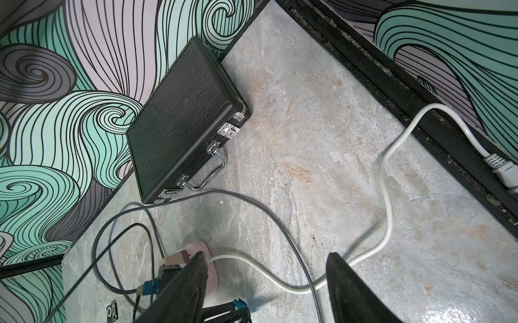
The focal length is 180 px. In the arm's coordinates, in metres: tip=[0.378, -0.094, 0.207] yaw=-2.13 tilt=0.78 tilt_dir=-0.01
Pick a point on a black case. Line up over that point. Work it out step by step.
Black case: pixel (195, 102)
Going straight down, the gripper lands at: (328, 219)
Gap right in the picture ≈ -0.228 m
Gap up in the picture ≈ 0.198 m
Picture right, in the arm's axes = (cos(yaw), sin(yaw)) = (cos(-2.13), sin(-2.13)) = (-0.531, -0.848)
Picture up, in the arm's axes = (-sin(yaw), cos(yaw)) = (0.848, -0.531)
Move = gap right × picture right + gap up × picture up = -0.228 × (-0.531, -0.848) + 0.198 × (0.848, -0.531) = (0.289, 0.088) m
Target = tip + move = (0.378, -0.094) + (0.289, 0.088) = (0.667, -0.006) m
Distance to move = √(0.289² + 0.088²) = 0.302 m
Already lined up (within 0.02 m)? 0.302 ≥ 0.02, so no
